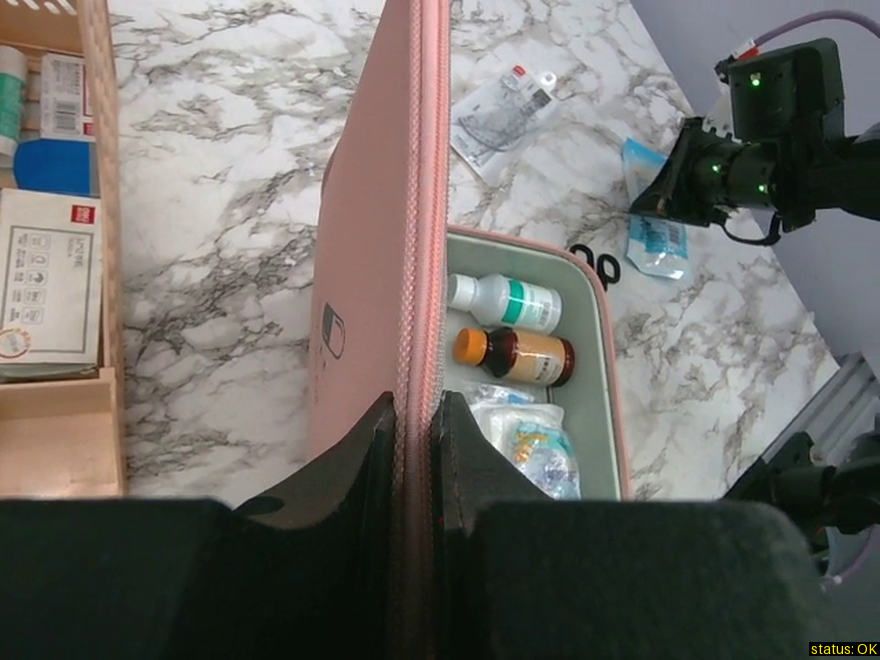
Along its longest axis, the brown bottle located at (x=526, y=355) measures 10.6 cm.
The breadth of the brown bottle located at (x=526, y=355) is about 4.2 cm.
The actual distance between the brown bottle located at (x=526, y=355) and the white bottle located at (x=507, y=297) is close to 5.1 cm.
